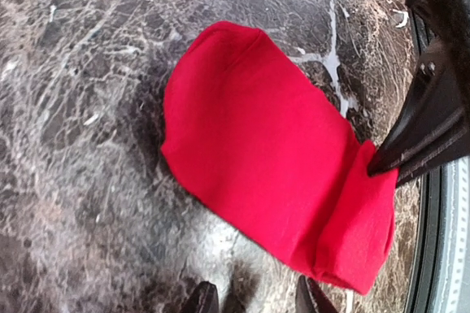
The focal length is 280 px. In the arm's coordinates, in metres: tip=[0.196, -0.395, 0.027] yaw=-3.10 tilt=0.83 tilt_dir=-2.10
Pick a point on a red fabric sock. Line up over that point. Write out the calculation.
Red fabric sock: pixel (258, 145)
Spot straight below the gripper: (236, 281)
Gap right in the picture ~ 0.006 m
Gap up in the picture ~ 0.056 m
Picture right, in the arm's axes = (cos(yaw), sin(yaw)) = (cos(-3.10), sin(-3.10)) = (-0.999, -0.042)
Picture up, in the arm's axes = (-sin(yaw), cos(yaw)) = (0.042, -0.999)
Move = gap right * picture right + gap up * picture up = 0.006 * (-0.999, -0.042) + 0.056 * (0.042, -0.999) = (-0.004, -0.056) m
Goal = tip + move = (0.196, -0.395) + (-0.004, -0.056) = (0.192, -0.451) m
Distance to move = sqrt((-0.004)**2 + (-0.056)**2) = 0.056 m
Lined up already (within 0.02 m)? 0.056 >= 0.02, so no
